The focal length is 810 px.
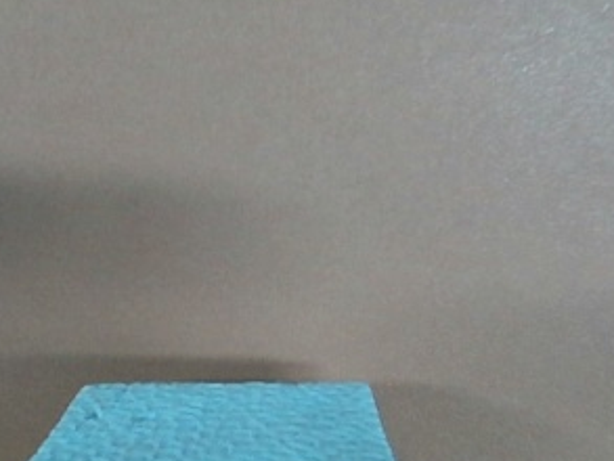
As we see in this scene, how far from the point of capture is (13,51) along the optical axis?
0.191 metres

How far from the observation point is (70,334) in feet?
0.651

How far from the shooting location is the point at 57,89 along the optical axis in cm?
19.2

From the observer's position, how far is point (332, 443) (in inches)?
5.16

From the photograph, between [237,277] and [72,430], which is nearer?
[72,430]

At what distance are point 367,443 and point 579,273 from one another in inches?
3.45

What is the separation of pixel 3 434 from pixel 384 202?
0.367ft

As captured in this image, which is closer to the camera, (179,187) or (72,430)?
(72,430)

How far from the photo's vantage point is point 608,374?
0.198m

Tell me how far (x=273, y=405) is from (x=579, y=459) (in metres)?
0.092

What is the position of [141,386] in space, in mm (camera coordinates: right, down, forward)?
(-32, 30, 156)

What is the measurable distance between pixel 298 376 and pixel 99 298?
0.052 m

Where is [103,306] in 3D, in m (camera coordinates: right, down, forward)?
(-0.050, 0.019, 0.198)

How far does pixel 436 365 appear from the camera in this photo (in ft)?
0.651

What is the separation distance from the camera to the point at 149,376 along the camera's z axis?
199 mm

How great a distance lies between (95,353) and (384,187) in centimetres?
8.2

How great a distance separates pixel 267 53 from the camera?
0.627 feet

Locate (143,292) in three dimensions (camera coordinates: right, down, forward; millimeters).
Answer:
(-40, 15, 197)

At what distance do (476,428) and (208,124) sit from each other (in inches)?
3.87

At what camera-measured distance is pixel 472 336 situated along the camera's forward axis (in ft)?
0.648
